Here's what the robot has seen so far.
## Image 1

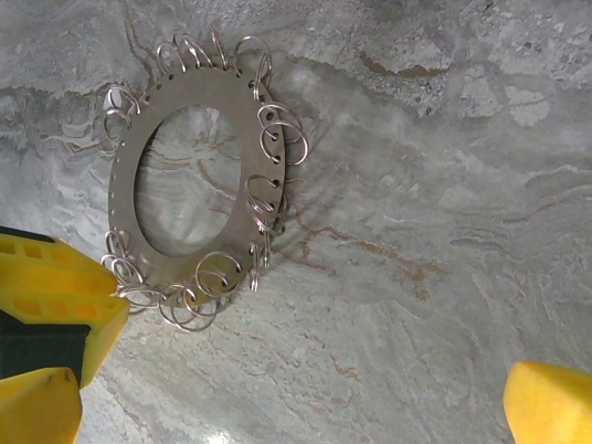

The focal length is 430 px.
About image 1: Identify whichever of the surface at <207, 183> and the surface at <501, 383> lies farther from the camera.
the surface at <207, 183>
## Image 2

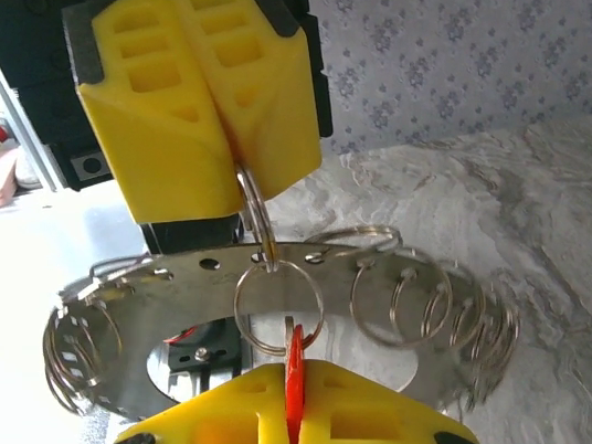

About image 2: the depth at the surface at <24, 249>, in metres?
around 0.581 m
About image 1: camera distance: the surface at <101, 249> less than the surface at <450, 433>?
no
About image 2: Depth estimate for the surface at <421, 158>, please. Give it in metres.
around 0.667 m
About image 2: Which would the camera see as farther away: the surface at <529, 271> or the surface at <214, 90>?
the surface at <529, 271>
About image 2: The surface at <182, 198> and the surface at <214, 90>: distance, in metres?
around 0.022 m
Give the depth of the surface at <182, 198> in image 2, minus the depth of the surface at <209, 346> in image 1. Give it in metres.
-0.129 m
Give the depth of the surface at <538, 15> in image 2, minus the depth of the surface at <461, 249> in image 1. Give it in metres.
0.517 m
